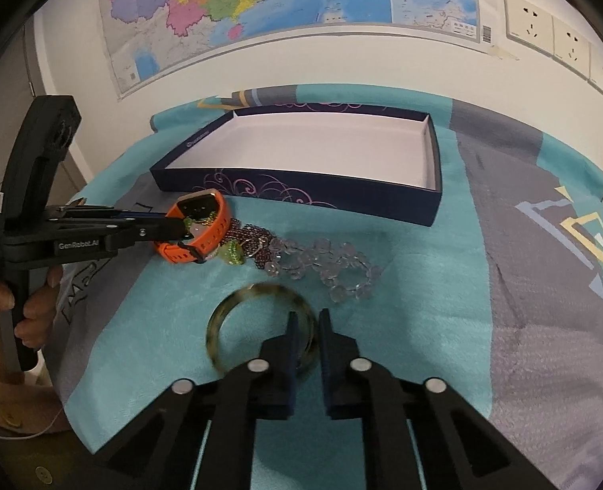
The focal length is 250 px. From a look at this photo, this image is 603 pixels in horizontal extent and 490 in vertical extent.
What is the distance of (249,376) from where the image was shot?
0.069 m

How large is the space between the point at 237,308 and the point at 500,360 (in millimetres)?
158

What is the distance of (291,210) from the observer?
0.636 feet

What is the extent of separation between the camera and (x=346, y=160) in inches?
9.24

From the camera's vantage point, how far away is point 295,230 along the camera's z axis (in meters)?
0.177

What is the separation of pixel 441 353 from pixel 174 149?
341mm

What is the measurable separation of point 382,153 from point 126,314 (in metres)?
0.282

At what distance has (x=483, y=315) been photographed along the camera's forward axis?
10.9 centimetres

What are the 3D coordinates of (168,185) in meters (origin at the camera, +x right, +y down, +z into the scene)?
(-0.154, -0.071, 0.247)

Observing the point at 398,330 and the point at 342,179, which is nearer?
the point at 398,330

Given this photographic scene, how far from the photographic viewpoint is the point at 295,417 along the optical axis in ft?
0.308

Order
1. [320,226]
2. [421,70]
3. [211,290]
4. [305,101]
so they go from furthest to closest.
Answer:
[305,101]
[421,70]
[320,226]
[211,290]

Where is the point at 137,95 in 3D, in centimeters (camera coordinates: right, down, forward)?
(-48.2, -44.8, 49.9)

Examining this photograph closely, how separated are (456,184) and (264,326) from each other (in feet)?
0.681

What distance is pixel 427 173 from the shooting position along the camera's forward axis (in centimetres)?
20.6

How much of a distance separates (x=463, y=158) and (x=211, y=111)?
0.477 meters

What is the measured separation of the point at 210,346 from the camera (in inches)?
4.86

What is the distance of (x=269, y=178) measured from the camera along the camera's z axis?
0.188 metres

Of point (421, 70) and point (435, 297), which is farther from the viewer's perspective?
point (421, 70)

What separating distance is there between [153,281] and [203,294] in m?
0.054

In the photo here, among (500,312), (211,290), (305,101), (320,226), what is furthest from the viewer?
(305,101)

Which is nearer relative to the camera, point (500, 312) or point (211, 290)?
point (500, 312)

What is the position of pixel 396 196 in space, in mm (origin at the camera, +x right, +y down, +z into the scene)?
(64, -33, 155)
